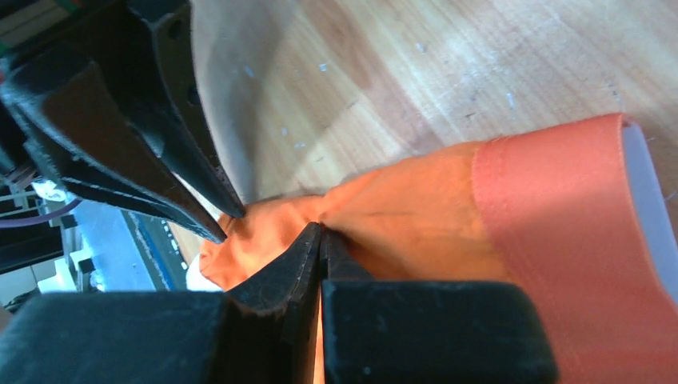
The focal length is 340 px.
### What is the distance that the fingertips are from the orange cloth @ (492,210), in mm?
82 mm

